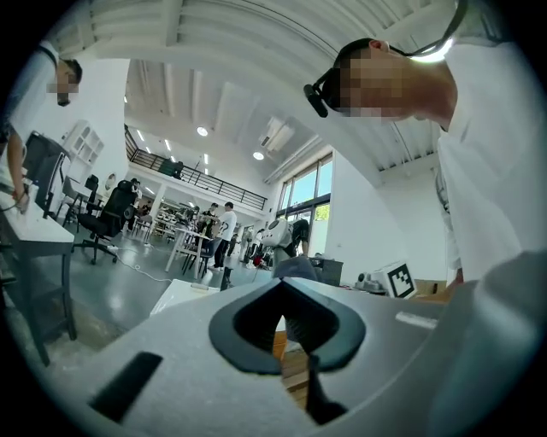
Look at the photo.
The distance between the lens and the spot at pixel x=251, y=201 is 23.3 feet.
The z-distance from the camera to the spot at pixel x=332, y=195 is 10.7 feet.
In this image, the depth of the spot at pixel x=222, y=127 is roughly 18.5 feet.
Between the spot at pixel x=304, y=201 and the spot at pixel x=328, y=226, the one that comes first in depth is the spot at pixel x=328, y=226.
